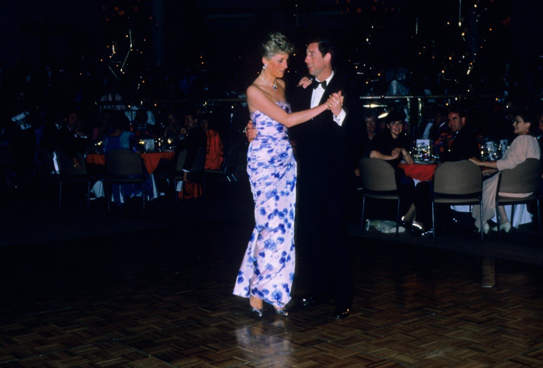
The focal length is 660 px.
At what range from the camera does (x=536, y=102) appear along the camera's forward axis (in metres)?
9.36

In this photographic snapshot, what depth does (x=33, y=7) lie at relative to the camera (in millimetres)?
15984

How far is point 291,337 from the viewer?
3334mm

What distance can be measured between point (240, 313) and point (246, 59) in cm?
911

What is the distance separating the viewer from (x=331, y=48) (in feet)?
11.9

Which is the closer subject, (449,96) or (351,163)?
(351,163)

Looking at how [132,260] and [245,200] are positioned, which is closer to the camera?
[132,260]

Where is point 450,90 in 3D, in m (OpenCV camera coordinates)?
(2.86, -1.50, 10.61)

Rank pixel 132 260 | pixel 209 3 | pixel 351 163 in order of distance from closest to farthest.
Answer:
pixel 351 163 → pixel 132 260 → pixel 209 3

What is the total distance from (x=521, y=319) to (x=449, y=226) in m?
3.14

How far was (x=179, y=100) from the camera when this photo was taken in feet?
32.1

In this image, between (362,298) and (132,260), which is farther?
(132,260)

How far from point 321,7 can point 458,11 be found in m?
8.66

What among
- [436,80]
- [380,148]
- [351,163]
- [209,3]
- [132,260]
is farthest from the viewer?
[209,3]

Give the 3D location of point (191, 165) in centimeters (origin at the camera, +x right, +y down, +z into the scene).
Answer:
(-100, -23, 823)

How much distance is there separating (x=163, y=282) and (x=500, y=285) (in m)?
2.25

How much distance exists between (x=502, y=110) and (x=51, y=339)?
6.89m

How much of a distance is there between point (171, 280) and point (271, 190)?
1397 millimetres

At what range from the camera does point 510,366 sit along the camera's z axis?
2854 millimetres

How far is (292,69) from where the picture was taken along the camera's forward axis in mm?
10789

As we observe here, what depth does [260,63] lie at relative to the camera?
1188 cm

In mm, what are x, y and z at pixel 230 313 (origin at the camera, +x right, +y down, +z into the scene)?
(-231, 741, 3783)

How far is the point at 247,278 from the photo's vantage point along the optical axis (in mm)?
3777
